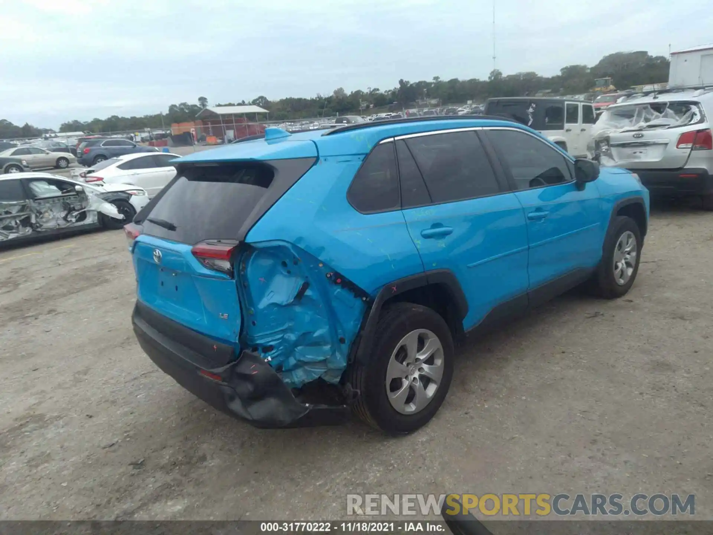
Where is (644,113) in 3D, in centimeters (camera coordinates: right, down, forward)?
(461, -246, 836)

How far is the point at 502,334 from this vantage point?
4.53m

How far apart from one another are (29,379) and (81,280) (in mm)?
3226

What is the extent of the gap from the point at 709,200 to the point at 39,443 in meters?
9.16

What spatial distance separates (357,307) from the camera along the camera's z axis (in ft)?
9.12

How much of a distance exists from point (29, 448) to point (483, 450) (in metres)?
2.95

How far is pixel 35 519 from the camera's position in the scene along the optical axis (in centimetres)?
283

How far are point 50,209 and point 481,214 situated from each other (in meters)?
9.79

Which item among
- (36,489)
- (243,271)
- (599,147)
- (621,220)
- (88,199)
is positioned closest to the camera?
(243,271)

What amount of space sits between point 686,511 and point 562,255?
2106mm

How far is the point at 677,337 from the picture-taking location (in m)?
4.16

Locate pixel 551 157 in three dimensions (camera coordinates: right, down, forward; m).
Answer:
(1.61, -0.91, 4.32)

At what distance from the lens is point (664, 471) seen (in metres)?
2.74

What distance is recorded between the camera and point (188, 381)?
2.92m

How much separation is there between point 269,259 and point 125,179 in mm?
11711

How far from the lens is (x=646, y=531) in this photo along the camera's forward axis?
2.42 metres

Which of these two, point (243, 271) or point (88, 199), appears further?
point (88, 199)

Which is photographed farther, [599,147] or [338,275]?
[599,147]

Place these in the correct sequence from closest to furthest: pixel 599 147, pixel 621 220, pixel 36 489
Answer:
pixel 36 489
pixel 621 220
pixel 599 147

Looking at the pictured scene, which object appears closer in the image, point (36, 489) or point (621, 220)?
point (36, 489)

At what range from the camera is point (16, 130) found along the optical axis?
55.3m

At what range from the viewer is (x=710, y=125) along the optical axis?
296 inches

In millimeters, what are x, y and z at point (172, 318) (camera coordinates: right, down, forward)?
(-1079, 297, 3059)
